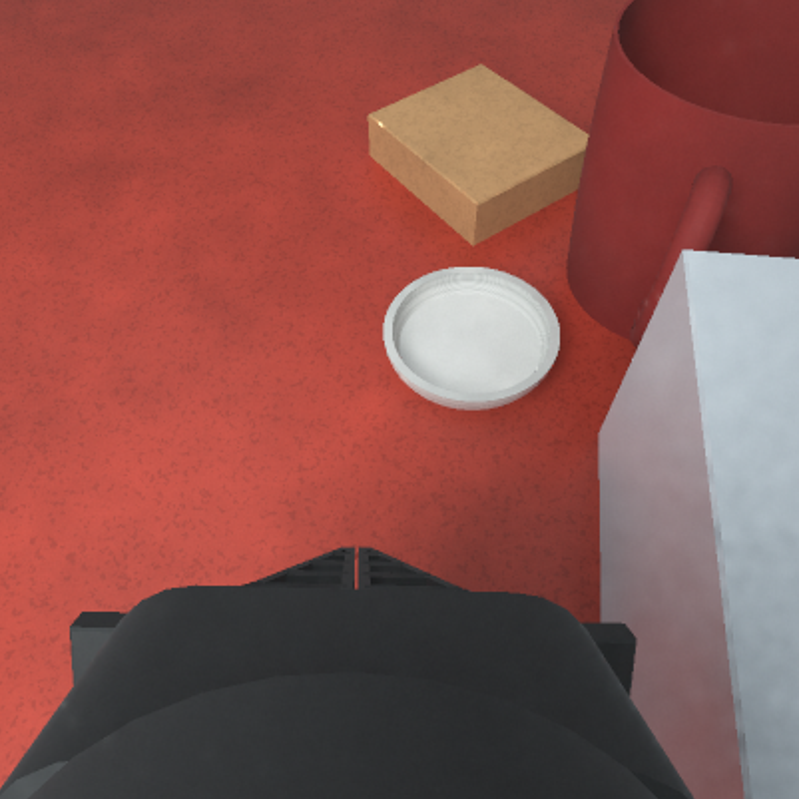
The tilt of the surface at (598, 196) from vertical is 2°.
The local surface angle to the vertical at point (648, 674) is 0°.
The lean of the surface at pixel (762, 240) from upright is 2°.
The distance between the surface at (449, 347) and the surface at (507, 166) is 8.7 cm.
